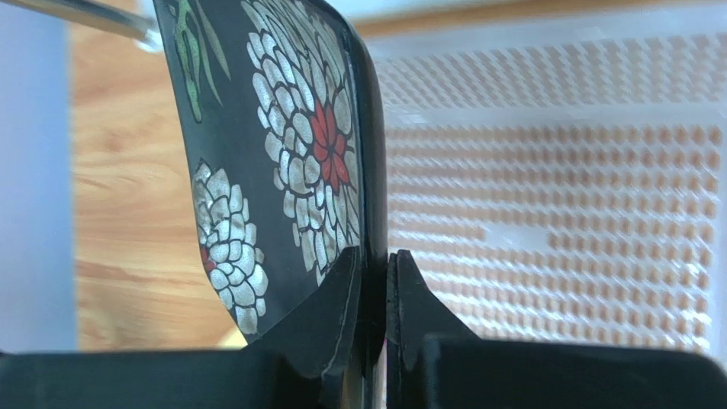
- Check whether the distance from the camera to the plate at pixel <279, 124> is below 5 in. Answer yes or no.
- no
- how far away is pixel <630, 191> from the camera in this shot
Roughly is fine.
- around 13 in
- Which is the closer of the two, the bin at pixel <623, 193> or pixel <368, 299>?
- pixel <368, 299>
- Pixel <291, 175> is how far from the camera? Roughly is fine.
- around 6 in
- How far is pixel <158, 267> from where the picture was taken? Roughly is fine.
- around 25 in
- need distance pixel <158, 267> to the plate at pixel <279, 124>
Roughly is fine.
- around 21 in
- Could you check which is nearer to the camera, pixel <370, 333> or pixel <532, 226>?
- pixel <370, 333>
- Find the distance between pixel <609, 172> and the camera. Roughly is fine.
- around 14 in
